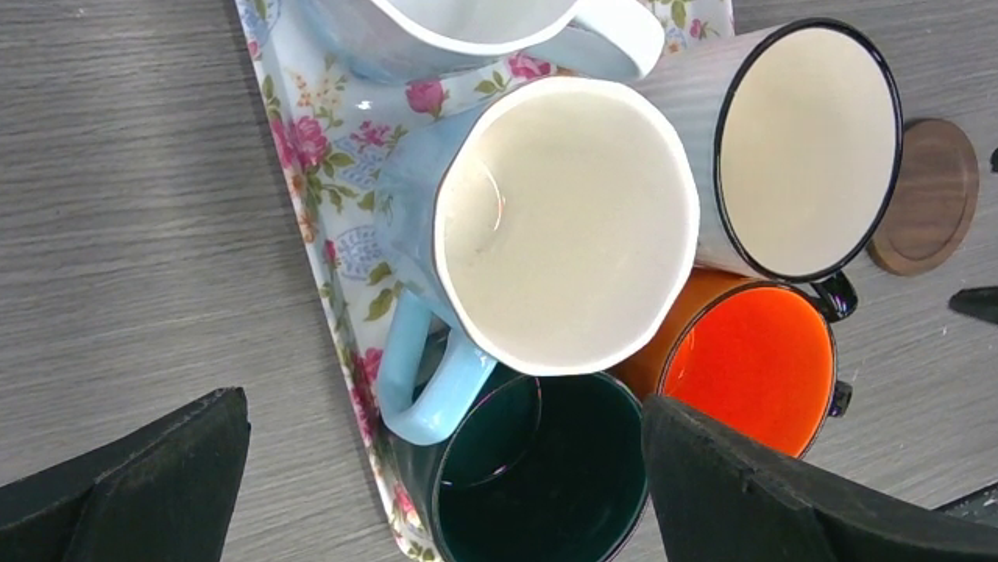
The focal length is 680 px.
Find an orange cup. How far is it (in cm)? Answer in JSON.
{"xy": [736, 356], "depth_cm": 29.5}
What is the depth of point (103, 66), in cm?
23.9
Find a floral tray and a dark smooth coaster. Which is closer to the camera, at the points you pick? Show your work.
Floral tray: at (340, 116), depth: about 26.8 cm
Dark smooth coaster: at (919, 233), depth: about 39.2 cm
Comparison: 26.8 < 39.2
Answer: floral tray
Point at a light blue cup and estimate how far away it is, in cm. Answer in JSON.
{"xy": [538, 194], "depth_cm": 24.9}
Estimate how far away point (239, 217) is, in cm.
26.5
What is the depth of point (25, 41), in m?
0.229
